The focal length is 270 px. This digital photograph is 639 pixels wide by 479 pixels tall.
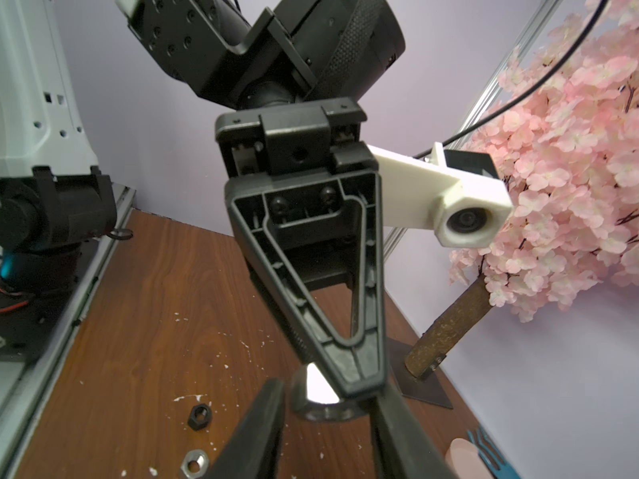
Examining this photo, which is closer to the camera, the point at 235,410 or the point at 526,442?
the point at 235,410

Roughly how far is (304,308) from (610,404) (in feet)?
2.130

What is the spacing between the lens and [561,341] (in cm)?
52.0

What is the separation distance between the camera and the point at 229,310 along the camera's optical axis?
1.611 ft

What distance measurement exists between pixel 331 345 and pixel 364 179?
71mm

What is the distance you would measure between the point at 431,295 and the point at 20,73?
0.848 metres

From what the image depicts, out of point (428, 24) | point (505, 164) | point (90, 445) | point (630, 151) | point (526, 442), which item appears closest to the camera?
point (90, 445)

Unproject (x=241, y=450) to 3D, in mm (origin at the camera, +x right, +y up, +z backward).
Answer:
(-18, -44, -60)

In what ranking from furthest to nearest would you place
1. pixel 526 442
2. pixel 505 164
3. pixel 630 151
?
pixel 526 442 → pixel 505 164 → pixel 630 151

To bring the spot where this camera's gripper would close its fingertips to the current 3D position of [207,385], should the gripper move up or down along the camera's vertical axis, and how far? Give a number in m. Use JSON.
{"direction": "down", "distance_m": 0.130}

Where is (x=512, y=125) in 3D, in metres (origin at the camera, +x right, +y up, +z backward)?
(0.309, 0.170, -0.434)

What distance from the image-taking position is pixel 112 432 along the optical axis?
0.267 m

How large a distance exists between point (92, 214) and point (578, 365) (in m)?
0.790

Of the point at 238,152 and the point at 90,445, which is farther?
the point at 90,445

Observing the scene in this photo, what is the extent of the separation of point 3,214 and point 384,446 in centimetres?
38.9

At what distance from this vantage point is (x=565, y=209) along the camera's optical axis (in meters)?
0.362

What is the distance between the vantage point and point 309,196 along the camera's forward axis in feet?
0.405

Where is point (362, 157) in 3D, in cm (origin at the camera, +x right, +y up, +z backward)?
(2.0, 3.6, -12.7)

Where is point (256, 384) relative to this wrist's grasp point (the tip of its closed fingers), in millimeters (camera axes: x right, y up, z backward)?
(-96, -148, -297)

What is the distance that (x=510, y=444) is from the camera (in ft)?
1.792

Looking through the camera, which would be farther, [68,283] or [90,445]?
[68,283]

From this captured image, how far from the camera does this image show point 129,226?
55.0cm

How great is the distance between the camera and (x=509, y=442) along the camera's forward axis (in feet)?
1.794

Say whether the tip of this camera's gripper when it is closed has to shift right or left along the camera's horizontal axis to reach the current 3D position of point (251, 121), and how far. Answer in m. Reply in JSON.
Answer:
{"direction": "left", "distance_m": 0.034}

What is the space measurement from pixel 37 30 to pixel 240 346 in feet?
1.347

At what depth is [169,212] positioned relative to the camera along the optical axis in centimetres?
66.3

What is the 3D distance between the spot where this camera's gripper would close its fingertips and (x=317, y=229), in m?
0.065
